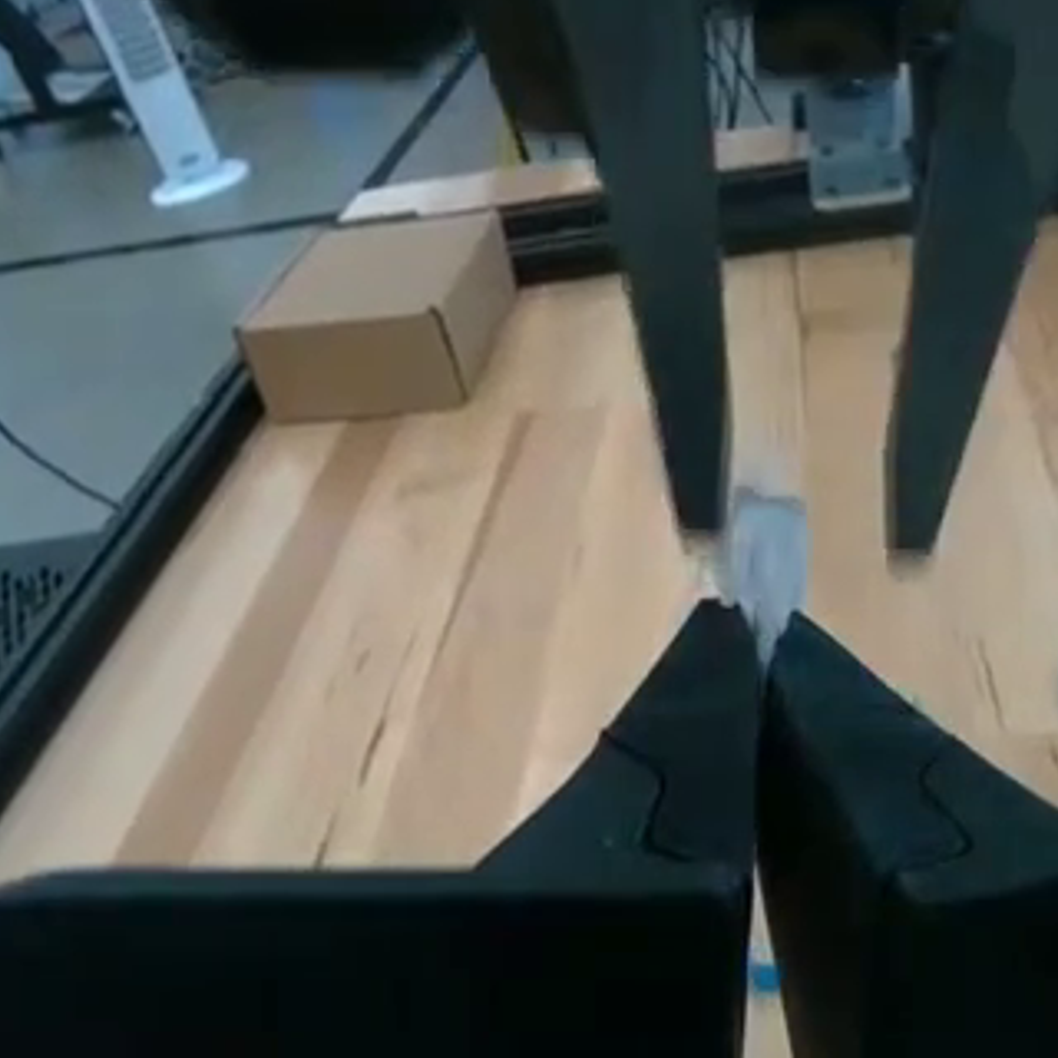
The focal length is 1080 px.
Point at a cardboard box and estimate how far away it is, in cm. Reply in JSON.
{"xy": [371, 328], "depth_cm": 48.7}
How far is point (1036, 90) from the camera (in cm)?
10.5
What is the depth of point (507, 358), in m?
0.531
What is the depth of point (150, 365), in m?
2.303
